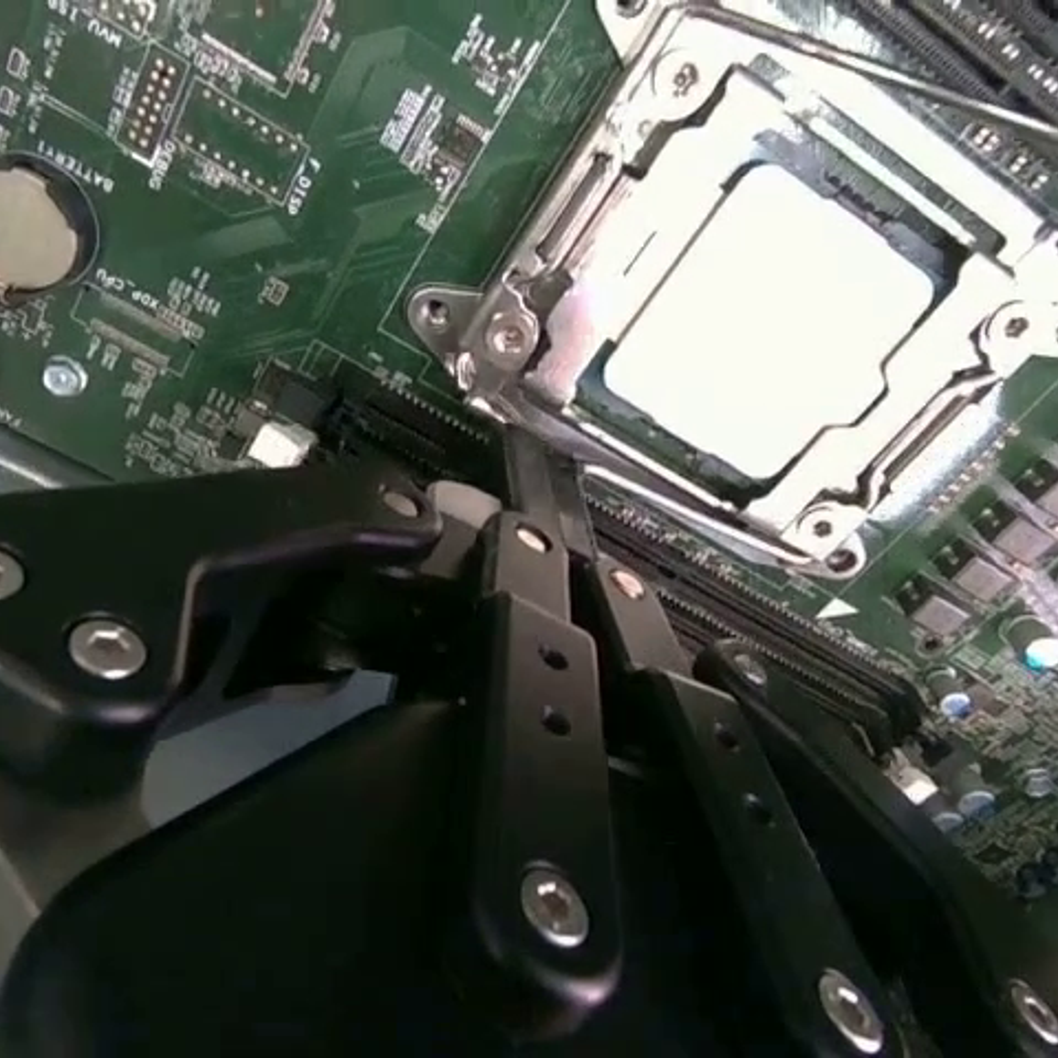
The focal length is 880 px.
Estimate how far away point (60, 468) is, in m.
0.172
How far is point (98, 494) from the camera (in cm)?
8.5
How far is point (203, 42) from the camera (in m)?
0.134
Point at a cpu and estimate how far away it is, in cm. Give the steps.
Location: (787, 309)
Edge pixels: (692, 443), (859, 218)
Apparent size = sqrt((859 - 692)^2 + (443 - 218)^2) = 280 px
True size ≈ 4.4 cm
Distance from the camera = focal length * true size / apparent size = 880 * 4.4 / 280 = 13.8 cm
